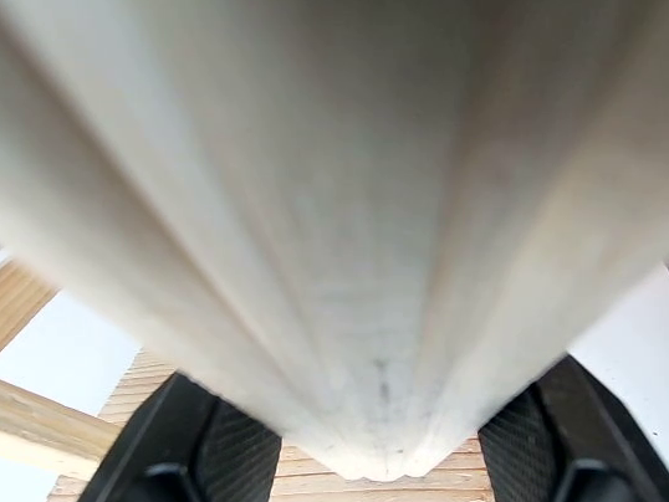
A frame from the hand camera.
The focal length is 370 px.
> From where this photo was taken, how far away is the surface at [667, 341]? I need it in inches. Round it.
8 inches
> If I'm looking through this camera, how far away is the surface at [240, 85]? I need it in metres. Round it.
0.04 metres
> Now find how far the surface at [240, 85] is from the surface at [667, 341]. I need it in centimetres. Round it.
28 centimetres
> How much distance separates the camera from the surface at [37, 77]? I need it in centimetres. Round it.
4 centimetres
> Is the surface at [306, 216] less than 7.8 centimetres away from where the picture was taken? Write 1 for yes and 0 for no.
1
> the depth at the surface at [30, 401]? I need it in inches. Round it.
6 inches
